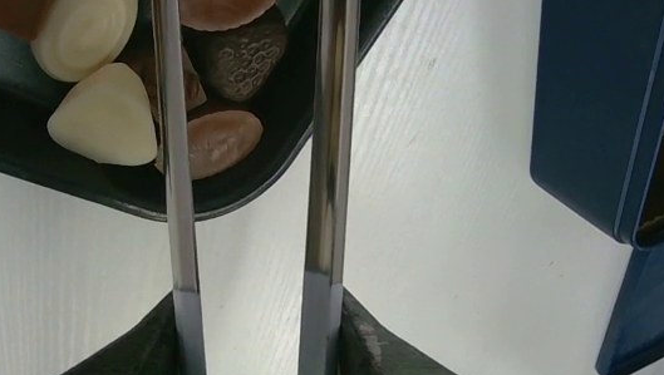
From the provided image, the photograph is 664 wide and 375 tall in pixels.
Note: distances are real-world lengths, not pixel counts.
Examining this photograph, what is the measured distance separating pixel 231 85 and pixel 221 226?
2.72 inches

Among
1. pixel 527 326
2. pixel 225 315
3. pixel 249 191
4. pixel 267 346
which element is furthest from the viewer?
pixel 527 326

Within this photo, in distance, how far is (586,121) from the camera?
23.8cm

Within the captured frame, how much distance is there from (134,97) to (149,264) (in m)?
0.09

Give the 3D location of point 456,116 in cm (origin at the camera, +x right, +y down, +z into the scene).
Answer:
(5.3, -3.1, 24.6)

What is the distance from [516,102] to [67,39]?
7.60 inches

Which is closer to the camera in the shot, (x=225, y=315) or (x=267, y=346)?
(x=225, y=315)

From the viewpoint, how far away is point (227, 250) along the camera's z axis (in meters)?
0.23

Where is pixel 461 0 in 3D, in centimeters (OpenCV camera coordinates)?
(4.7, -7.0, 21.5)

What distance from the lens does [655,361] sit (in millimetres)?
497

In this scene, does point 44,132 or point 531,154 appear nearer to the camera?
point 44,132

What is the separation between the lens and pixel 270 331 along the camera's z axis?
0.27m

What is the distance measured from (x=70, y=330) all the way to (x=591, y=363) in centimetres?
42.4

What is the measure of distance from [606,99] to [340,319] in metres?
0.16

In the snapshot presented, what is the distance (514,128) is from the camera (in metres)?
0.27

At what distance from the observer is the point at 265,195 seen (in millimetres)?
220

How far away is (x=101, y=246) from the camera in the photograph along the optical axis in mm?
196

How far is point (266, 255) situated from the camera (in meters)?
0.24

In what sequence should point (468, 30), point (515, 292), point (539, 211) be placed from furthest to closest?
point (515, 292) > point (539, 211) > point (468, 30)

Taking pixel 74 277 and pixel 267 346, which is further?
pixel 267 346

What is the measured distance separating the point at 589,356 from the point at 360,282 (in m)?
0.28

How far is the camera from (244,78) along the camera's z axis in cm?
17.1

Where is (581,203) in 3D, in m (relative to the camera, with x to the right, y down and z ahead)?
(0.113, 0.008, 0.264)
